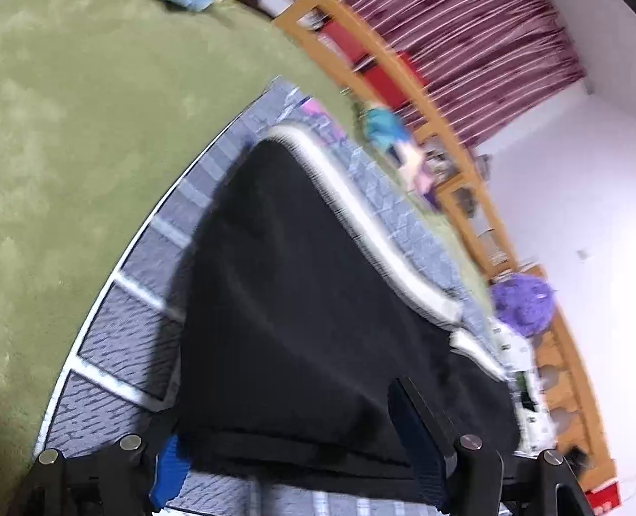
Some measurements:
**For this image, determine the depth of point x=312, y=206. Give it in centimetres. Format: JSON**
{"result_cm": 22.4}

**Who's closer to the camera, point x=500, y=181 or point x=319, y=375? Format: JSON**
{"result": "point x=319, y=375"}

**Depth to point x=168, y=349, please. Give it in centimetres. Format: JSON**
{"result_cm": 10.5}

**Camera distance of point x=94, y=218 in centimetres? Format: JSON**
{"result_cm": 10.7}

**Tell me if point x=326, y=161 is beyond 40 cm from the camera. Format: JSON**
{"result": false}

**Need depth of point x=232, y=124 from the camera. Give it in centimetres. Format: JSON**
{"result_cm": 25.6}

